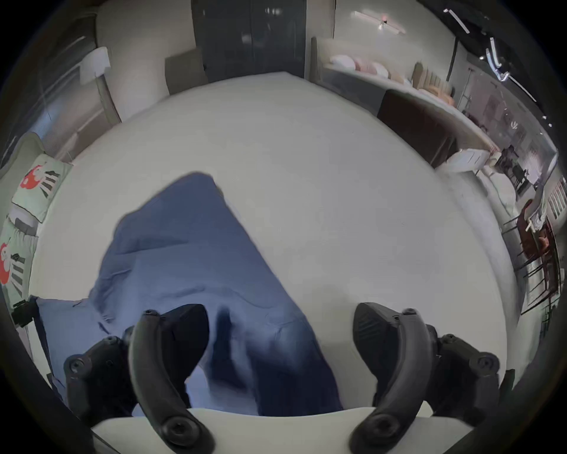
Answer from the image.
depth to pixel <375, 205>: 180 millimetres
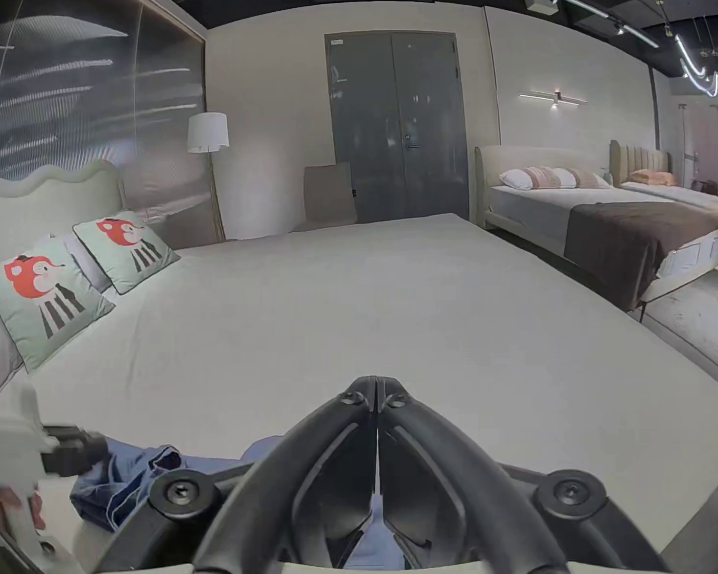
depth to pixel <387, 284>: 698 millimetres
